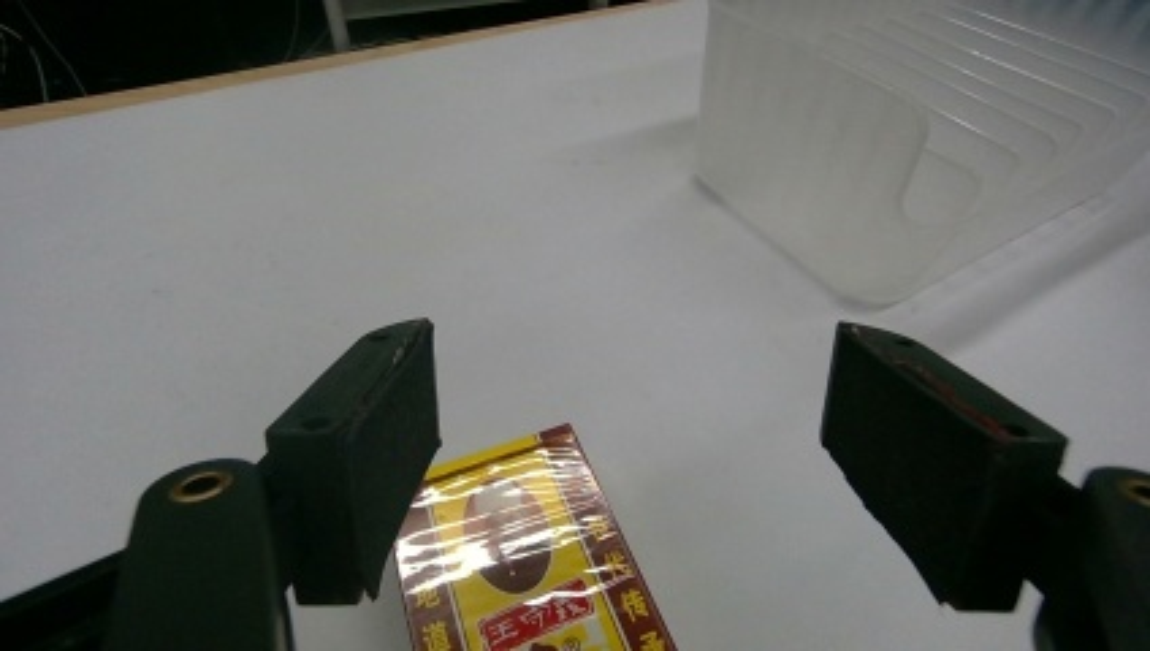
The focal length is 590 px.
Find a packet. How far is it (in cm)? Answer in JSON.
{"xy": [522, 579], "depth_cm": 15.6}
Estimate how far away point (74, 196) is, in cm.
29.1
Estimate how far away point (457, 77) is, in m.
0.391
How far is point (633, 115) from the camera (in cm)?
36.7
